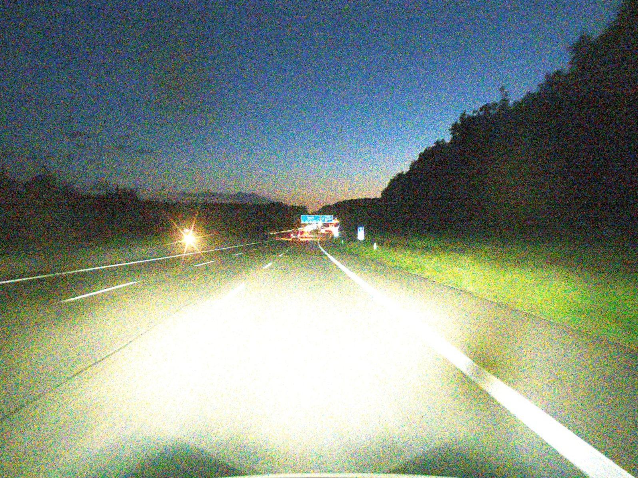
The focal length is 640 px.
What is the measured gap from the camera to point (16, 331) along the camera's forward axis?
10.2 meters

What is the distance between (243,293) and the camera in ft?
58.1

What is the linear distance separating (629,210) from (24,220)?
6892cm

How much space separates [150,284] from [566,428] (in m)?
16.9

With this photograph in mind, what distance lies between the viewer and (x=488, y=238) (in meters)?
34.7

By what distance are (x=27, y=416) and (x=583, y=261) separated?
59.2 ft

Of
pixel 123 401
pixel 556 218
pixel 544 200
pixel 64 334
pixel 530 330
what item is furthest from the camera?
pixel 544 200

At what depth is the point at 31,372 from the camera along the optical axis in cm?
713

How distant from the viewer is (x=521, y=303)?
51.0 feet

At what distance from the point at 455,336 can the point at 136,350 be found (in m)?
4.98

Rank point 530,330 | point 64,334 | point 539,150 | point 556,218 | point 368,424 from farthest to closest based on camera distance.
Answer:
point 539,150 → point 556,218 → point 530,330 → point 64,334 → point 368,424

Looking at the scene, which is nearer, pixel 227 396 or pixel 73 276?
pixel 227 396

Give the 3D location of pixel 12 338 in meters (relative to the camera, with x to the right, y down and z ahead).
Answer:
(-4.50, 1.40, 9.43)

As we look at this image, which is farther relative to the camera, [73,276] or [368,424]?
[73,276]

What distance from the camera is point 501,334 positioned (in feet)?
35.5

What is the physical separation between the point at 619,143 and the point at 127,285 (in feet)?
78.8

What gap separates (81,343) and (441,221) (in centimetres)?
4669

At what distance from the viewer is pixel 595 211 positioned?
71.1 ft

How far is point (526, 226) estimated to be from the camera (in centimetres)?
3211

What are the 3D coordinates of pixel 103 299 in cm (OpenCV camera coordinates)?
(-521, 139, 1548)

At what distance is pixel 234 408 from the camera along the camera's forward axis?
229 inches

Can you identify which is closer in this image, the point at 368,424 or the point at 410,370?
the point at 368,424

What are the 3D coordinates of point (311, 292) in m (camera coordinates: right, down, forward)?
(-0.23, 1.47, 18.73)
